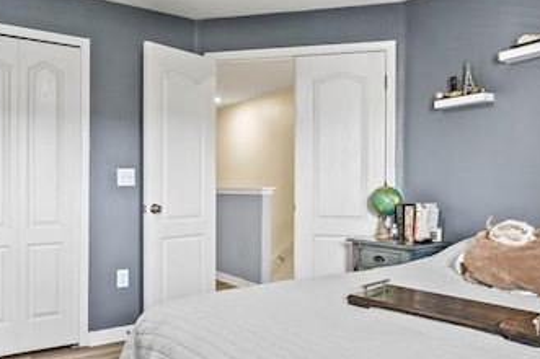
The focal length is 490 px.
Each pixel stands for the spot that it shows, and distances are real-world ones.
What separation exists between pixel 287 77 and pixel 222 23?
5.64ft

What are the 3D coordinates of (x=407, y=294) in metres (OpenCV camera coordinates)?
(0.50, 0.43, 1.84)

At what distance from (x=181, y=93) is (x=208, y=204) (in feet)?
2.75

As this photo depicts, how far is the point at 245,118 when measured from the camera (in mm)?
7029

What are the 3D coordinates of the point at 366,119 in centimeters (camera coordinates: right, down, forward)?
(68, -42, 359)

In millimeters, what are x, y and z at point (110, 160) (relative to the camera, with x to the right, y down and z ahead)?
(-1138, -130, 3408)

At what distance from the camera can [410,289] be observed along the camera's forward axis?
1.94 meters

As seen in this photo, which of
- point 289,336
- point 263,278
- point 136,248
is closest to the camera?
point 289,336

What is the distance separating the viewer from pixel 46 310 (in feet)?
10.3

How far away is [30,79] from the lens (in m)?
3.09

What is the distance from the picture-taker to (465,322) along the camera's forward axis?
4.85 feet

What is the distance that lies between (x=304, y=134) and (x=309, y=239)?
775 mm

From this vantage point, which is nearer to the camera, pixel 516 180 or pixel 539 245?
pixel 539 245

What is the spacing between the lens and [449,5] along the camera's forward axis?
3.32 meters

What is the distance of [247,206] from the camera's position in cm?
549

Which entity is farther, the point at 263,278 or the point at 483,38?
the point at 263,278

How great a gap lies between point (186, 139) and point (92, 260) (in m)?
1.09

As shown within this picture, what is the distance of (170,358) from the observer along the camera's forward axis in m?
1.37

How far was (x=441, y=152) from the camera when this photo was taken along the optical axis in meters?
3.35

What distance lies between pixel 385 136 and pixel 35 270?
255cm

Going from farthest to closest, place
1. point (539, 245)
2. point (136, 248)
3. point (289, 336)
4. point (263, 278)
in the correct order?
point (263, 278)
point (136, 248)
point (539, 245)
point (289, 336)

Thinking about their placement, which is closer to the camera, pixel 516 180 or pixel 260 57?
pixel 516 180

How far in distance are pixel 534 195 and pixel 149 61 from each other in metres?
2.52
